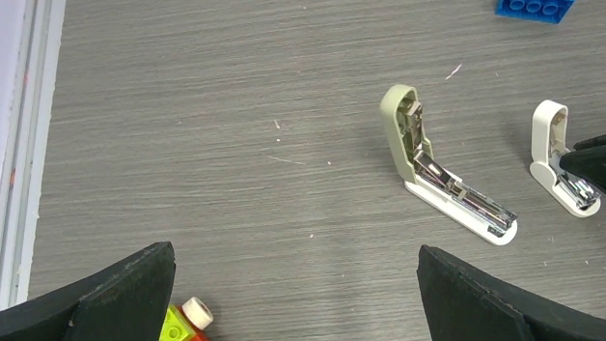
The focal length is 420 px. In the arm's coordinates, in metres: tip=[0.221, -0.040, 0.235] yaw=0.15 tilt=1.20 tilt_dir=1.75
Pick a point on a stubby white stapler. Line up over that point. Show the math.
Stubby white stapler: pixel (430, 182)
Going straight down, the gripper lands at: (318, 304)
Gap right in the image: about 0.099 m
Gap up in the image: about 0.097 m
Image right, in the arm's axes = (cos(yaw), sin(yaw)) = (cos(0.15), sin(0.15)) = (0.989, 0.149)
Image up, in the arm's axes = (-sin(yaw), cos(yaw)) = (-0.149, 0.989)
Move = gap right * image right + gap up * image up = 0.099 * (0.989, 0.149) + 0.097 * (-0.149, 0.989) = (0.083, 0.111) m
Target = tip + move = (0.221, -0.040) + (0.083, 0.111) = (0.304, 0.071) m
Distance to move = sqrt(0.083^2 + 0.111^2) = 0.139 m
Lined up to begin with (within 0.02 m)? 0.139 >= 0.02, so no
